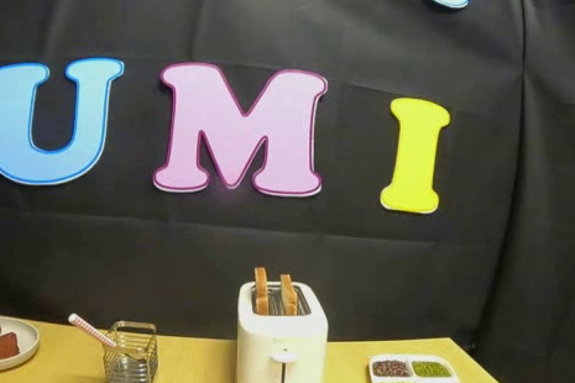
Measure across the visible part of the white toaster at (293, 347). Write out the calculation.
Physical span ≈ 11.7 cm
Edges: (237, 346), (324, 348)
Apparent span = √((324 - 237)² + (348 - 346)²) = 87 px
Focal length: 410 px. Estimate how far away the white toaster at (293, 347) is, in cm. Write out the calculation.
Distance = focal length · physical span / apparent span = 410 · 11.7 / 87 = 55.1 cm
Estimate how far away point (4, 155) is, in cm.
73.3
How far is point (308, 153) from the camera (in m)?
0.822
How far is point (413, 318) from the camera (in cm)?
94.1
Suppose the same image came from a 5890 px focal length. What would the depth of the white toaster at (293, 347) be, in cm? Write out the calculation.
Distance = focal length · physical span / apparent span = 5890 · 11.7 / 87 = 792.1 cm
